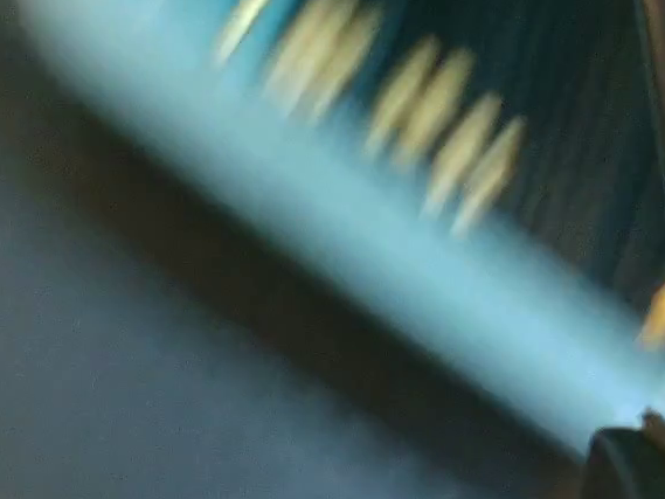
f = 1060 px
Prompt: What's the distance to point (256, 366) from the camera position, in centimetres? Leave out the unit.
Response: 29.7

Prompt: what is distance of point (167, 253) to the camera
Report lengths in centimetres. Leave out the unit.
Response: 29.8

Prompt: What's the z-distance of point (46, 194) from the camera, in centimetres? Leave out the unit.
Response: 29.4

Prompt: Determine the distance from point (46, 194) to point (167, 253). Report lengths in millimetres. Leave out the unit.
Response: 37

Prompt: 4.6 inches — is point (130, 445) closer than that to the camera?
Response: No

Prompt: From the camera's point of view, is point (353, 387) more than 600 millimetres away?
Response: No

